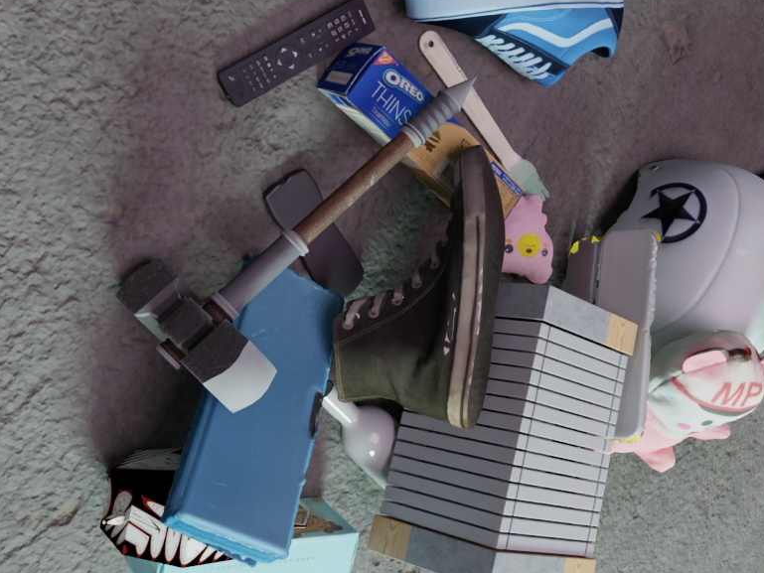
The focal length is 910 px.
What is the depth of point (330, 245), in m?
0.776
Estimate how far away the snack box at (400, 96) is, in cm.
80.1
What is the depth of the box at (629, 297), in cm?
90.5
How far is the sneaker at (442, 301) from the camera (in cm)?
75.8
